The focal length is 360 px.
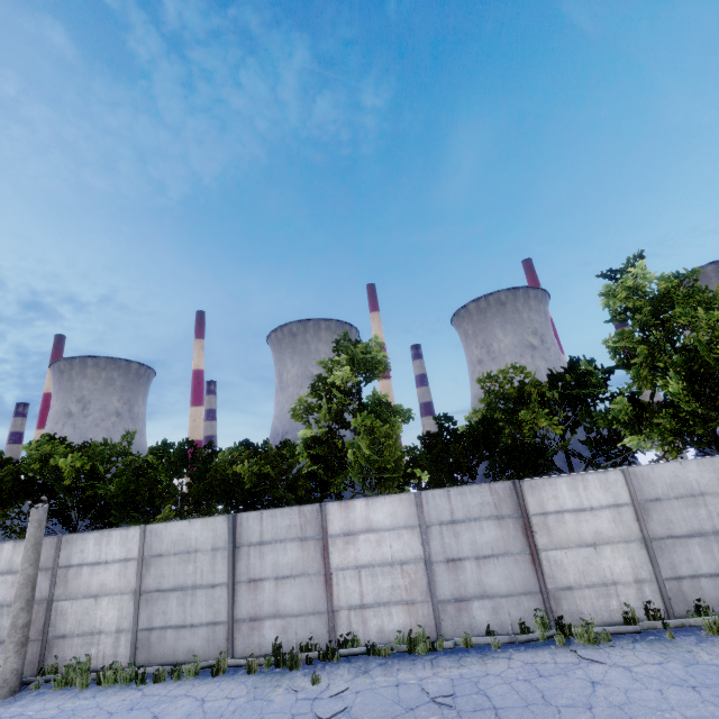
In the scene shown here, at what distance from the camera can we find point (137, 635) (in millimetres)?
10422

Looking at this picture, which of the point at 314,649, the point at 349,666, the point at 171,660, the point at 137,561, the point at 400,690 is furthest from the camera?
the point at 137,561

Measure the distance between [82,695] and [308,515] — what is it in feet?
22.2

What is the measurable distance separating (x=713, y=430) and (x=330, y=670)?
1463 centimetres

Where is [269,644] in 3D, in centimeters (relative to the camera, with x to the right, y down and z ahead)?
(-251, 790, 997)

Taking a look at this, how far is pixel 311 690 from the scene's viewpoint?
7.89 m

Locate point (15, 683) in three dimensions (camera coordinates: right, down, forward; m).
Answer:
(-9.13, 8.59, 9.53)

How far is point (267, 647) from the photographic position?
995 cm

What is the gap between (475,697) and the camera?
22.8 feet

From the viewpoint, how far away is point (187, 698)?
8.24 metres

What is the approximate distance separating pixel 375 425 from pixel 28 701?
11374 millimetres

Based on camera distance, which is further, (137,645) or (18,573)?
(18,573)

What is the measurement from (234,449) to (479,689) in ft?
36.4

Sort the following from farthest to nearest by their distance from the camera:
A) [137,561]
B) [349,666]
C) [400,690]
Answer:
[137,561], [349,666], [400,690]

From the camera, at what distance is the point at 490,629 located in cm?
946

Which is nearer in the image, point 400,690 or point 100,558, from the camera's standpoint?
point 400,690

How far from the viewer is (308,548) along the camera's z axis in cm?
1073

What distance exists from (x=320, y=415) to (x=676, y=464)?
37.9ft

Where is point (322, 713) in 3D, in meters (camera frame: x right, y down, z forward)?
(-0.70, 6.81, 6.91)

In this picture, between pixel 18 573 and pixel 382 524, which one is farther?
pixel 18 573

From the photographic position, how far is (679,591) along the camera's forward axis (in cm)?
922

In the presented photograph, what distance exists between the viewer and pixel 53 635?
10.7 metres

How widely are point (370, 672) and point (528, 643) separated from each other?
3950 millimetres
